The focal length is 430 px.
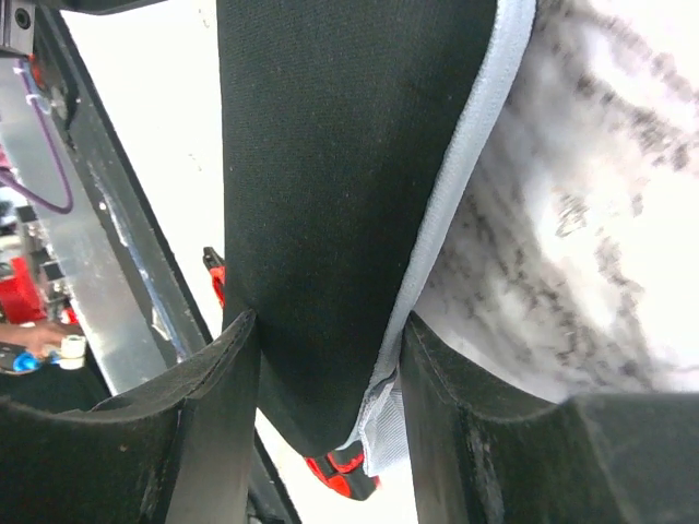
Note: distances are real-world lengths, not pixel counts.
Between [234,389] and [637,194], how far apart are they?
10.4 centimetres

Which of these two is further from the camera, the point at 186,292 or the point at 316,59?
the point at 186,292

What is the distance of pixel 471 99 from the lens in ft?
0.259

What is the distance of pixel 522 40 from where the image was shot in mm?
75

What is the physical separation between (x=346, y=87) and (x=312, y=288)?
5.4 cm

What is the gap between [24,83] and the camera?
49.5 centimetres

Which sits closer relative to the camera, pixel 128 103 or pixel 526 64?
pixel 526 64

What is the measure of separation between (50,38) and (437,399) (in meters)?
0.460

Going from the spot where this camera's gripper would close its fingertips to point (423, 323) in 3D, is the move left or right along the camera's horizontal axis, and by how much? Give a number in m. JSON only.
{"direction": "right", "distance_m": 0.027}

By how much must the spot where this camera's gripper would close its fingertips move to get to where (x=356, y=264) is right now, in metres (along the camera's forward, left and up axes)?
(-0.042, -0.007, 0.020)

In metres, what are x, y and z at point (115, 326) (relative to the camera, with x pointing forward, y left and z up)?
(0.572, 0.319, -0.084)

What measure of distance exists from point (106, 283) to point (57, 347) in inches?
16.66

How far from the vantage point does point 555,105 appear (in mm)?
105

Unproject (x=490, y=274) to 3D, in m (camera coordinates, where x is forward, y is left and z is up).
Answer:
(0.134, -0.043, -0.003)

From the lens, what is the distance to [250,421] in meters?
0.116

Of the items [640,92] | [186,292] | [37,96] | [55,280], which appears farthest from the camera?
[55,280]

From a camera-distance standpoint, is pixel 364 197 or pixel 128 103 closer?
pixel 364 197

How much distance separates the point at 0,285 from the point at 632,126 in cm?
121.8

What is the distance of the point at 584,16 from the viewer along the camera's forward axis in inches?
3.74

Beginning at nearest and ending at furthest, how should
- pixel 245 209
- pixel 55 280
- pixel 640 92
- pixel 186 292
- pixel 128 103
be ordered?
1. pixel 640 92
2. pixel 245 209
3. pixel 128 103
4. pixel 186 292
5. pixel 55 280

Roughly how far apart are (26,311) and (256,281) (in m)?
1.092

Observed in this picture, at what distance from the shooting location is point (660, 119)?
0.091 meters

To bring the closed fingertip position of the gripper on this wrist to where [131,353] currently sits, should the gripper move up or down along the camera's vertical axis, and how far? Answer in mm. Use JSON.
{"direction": "down", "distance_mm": 95}

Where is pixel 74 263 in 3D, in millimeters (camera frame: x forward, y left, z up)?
(646, 422, 1)

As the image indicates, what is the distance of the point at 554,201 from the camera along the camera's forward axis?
11.3cm

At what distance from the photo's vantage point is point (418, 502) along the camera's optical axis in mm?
105

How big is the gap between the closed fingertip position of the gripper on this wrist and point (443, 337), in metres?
0.041
